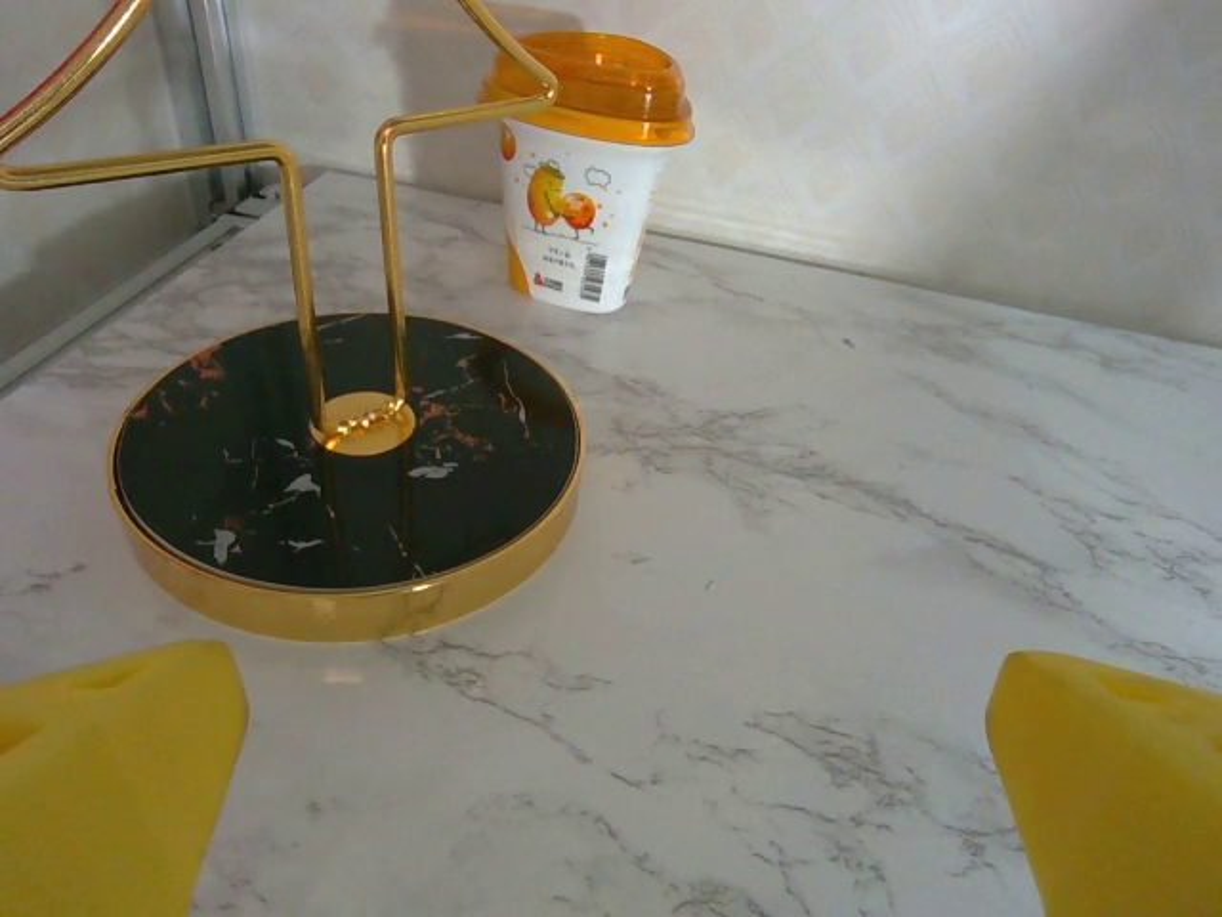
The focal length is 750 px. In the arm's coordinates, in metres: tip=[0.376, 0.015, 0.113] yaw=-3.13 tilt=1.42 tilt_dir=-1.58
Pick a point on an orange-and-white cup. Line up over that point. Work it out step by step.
Orange-and-white cup: pixel (583, 172)
Spot straight below the gripper: below the picture
Gap right in the picture ≈ -0.014 m
Gap up in the picture ≈ 0.277 m
Picture right, in the arm's axes = (cos(yaw), sin(yaw)) = (cos(-3.13), sin(-3.13)) = (-1.000, -0.012)
Picture up, in the arm's axes = (-sin(yaw), cos(yaw)) = (0.012, -1.000)
Move = gap right × picture right + gap up × picture up = -0.014 × (-1.000, -0.012) + 0.277 × (0.012, -1.000) = (0.017, -0.277) m
Target = tip + move = (0.376, 0.015) + (0.017, -0.277) = (0.393, -0.262) m
Distance to move = √(0.017² + (-0.277)²) = 0.278 m
Lined up before the move (within 0.02 m)? 0.278 ≥ 0.02, so no
